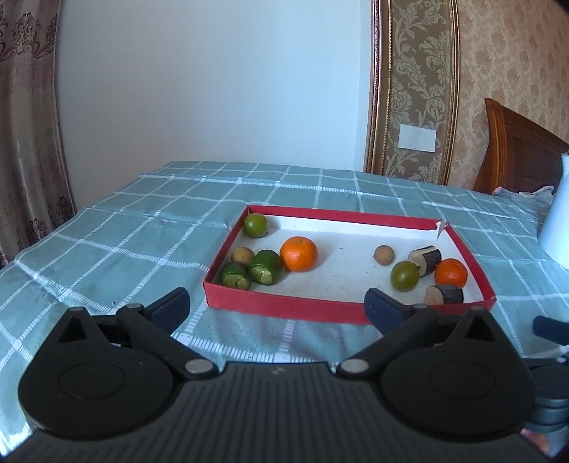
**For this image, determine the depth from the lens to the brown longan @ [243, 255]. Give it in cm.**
29.3 centimetres

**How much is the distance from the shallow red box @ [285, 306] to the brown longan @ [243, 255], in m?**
0.085 metres

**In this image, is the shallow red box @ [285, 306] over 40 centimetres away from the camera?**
No

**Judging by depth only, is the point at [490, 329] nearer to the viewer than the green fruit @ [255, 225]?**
Yes

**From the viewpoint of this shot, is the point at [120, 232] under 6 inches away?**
No

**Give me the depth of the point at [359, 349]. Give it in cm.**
21.0 centimetres

